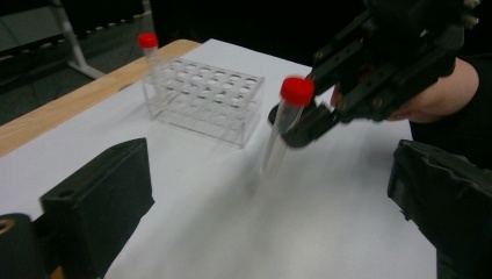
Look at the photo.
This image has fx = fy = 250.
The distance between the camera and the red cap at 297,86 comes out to 6.4in.
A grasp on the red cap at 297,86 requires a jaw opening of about 0.7in.
